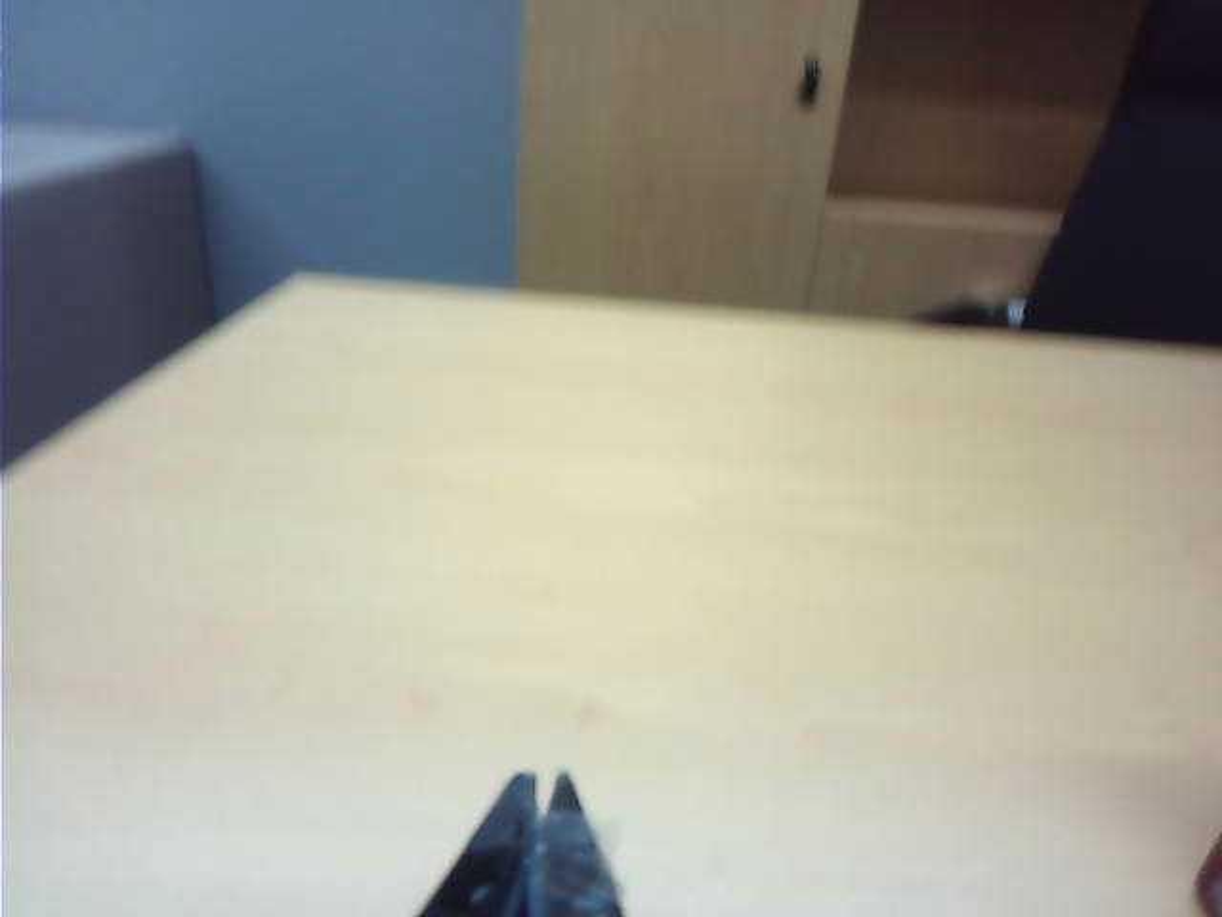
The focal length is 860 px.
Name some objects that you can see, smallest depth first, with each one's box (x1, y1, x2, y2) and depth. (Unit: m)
- black office chair: [930, 0, 1222, 344], 1.351 m
- wooden cabinet: [519, 0, 1142, 315], 1.811 m

